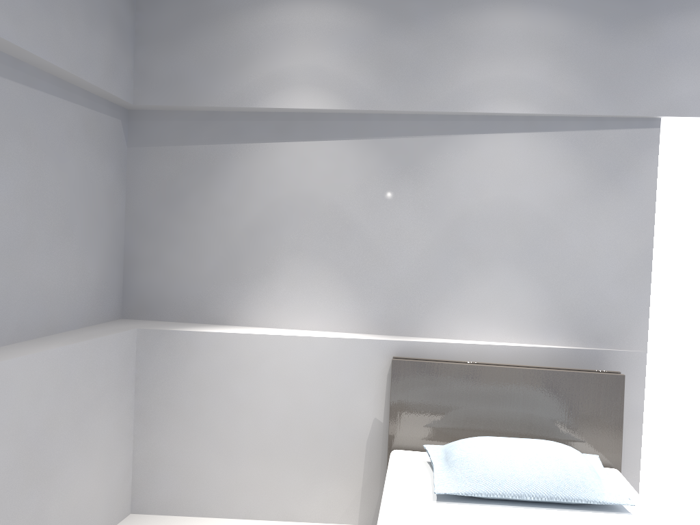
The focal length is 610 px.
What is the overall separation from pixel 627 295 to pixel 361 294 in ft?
4.17

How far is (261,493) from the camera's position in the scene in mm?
2915

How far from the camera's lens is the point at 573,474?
7.37ft

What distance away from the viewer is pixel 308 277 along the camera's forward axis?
307 cm

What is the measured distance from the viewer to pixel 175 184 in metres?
3.15

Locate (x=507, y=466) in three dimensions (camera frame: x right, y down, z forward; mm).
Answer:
(590, 764, 2268)

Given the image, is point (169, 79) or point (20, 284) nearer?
point (20, 284)

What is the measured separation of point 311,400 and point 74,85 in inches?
70.6

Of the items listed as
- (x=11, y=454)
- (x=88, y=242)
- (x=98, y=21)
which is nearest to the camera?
(x=11, y=454)

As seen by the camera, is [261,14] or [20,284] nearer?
[20,284]

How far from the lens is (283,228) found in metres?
3.08

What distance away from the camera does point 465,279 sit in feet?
9.75

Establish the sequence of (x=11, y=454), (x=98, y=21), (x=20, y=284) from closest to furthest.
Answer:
(x=11, y=454) < (x=20, y=284) < (x=98, y=21)

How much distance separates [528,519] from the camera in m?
2.09

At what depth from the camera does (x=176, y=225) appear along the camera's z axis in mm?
3156

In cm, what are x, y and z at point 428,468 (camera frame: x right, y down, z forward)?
(33, 86, 253)

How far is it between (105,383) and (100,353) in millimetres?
149

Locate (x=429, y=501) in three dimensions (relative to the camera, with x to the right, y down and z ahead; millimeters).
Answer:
(290, 869, 2206)

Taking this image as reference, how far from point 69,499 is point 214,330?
36.5 inches

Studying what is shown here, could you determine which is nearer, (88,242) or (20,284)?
(20,284)

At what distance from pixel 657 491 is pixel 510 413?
4.72 feet

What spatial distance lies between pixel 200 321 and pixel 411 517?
157cm

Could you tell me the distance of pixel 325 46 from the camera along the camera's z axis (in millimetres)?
2949
